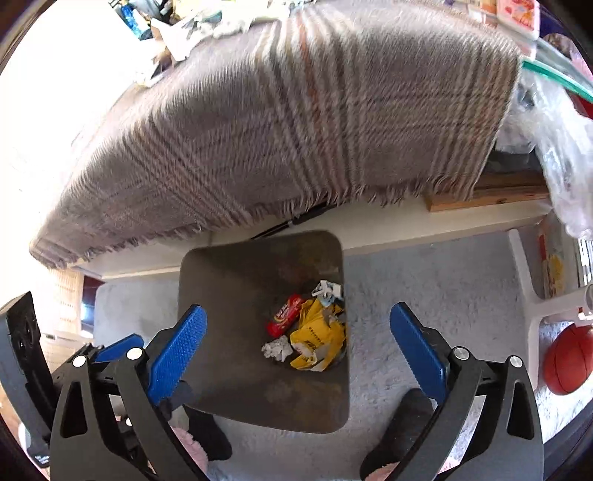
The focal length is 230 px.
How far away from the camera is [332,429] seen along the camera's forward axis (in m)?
0.145

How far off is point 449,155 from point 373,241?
0.834 feet

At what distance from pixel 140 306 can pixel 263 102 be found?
0.690 metres

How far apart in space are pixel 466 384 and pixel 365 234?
0.360m

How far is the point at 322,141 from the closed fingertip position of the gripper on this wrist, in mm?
108

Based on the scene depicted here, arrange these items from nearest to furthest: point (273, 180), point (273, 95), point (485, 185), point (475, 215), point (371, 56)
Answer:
point (371, 56)
point (273, 95)
point (273, 180)
point (485, 185)
point (475, 215)

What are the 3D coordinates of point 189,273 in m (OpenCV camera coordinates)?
(-0.127, 0.035, 0.249)

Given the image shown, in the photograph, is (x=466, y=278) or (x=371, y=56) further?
(x=466, y=278)

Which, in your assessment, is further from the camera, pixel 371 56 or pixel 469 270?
pixel 469 270

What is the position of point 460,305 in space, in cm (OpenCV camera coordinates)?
(30.4, 11.5, 32.9)

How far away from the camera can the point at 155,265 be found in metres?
0.510

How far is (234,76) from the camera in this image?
9.5cm

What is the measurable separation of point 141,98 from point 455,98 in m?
0.260

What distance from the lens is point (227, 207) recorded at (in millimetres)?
217

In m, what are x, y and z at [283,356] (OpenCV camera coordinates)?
(-0.022, 0.202, 0.371)

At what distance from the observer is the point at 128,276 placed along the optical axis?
0.578 meters

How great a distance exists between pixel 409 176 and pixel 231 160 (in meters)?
0.147

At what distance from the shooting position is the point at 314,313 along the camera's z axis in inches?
13.66

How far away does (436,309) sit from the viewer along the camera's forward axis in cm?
34.4

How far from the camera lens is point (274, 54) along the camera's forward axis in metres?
0.087

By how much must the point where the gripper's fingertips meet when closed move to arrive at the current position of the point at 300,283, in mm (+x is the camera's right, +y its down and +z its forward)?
(7, 34, 266)

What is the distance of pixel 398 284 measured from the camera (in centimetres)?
38.1

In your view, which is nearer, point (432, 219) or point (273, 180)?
point (273, 180)

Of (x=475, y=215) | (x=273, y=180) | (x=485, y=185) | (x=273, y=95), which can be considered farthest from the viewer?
(x=475, y=215)

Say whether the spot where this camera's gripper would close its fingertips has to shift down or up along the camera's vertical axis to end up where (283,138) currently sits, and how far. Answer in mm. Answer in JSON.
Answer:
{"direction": "up", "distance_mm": 107}

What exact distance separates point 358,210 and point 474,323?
31.7cm

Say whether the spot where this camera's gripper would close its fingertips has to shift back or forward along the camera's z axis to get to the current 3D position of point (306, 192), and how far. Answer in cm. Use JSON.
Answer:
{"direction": "forward", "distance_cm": 7.3}
